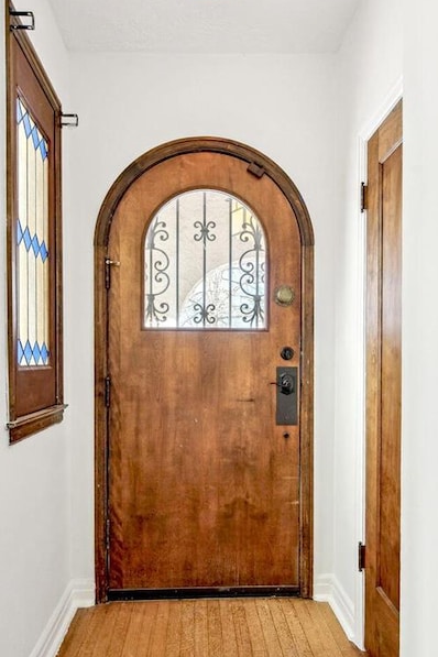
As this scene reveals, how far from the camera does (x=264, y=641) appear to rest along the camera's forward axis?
8.39ft

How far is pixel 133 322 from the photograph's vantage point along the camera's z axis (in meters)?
3.07

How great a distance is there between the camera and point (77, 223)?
3087mm

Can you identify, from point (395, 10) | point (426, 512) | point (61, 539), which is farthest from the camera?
point (61, 539)

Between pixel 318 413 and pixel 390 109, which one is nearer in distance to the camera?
pixel 390 109

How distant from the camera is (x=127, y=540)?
3023mm

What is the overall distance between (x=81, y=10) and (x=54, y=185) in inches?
27.1

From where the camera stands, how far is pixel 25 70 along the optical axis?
231 centimetres

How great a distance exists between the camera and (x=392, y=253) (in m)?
2.29

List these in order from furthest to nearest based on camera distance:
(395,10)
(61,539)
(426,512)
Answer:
(61,539) → (395,10) → (426,512)

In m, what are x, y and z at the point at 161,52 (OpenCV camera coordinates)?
(-0.26, -1.23, 3.12)

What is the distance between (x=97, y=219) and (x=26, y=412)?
1156 millimetres

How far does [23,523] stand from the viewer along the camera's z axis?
2160 mm

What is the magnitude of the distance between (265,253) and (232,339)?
422mm

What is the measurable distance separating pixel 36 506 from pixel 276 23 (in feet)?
7.03

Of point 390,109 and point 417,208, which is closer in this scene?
point 417,208

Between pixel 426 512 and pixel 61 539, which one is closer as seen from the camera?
pixel 426 512

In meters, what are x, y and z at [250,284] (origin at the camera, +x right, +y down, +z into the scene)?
(0.14, -0.20, 3.11)

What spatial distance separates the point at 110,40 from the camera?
3013mm

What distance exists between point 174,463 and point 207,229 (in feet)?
3.54

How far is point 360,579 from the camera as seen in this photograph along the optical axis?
2.54 metres

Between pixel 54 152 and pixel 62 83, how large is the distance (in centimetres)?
36

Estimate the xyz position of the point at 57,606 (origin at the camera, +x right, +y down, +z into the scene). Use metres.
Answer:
(-0.65, 1.12, 2.64)
